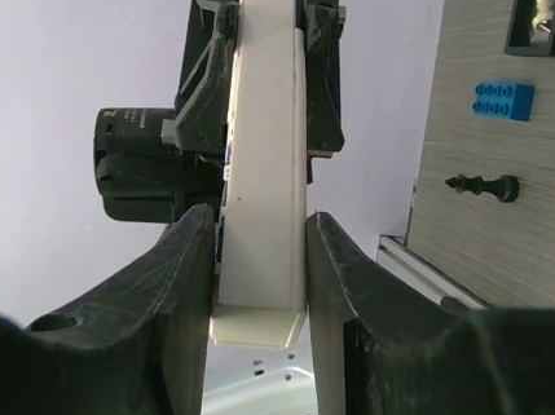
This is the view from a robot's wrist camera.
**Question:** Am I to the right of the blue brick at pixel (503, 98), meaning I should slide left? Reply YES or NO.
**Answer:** NO.

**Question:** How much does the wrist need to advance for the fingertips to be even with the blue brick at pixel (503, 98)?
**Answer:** 28.0 centimeters or so.

